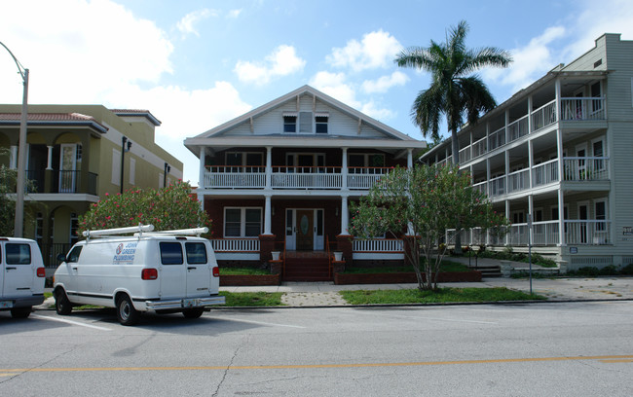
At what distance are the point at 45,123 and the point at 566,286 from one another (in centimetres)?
2192

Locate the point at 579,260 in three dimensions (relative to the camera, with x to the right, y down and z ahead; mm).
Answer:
(11013, 2585, 20391)

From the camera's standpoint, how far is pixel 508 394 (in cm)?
531

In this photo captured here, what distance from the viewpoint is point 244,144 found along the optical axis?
22281mm

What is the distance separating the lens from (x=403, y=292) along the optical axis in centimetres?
1556

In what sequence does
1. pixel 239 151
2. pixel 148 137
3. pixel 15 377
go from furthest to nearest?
pixel 148 137, pixel 239 151, pixel 15 377

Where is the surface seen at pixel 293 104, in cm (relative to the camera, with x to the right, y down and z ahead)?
(-116, -478, 2481)

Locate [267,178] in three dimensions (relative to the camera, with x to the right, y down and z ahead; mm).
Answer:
(-2258, -917, 22391)

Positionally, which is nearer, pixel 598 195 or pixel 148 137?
pixel 598 195

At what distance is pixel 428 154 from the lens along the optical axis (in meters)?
38.7

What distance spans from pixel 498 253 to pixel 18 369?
23.1 meters

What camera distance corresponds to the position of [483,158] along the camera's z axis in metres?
28.8

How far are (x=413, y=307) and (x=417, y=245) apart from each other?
4971mm

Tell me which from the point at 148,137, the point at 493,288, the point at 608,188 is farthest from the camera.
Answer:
the point at 148,137

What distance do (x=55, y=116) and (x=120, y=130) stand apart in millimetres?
3801

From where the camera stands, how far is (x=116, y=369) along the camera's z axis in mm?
6512

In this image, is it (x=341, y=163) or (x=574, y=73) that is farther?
(x=341, y=163)

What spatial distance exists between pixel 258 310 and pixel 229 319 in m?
1.84

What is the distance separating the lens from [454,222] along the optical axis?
14.6m

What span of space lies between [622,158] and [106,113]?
77.8ft

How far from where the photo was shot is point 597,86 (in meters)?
22.2

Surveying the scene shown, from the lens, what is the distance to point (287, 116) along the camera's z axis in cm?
2472

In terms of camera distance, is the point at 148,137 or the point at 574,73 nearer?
the point at 574,73
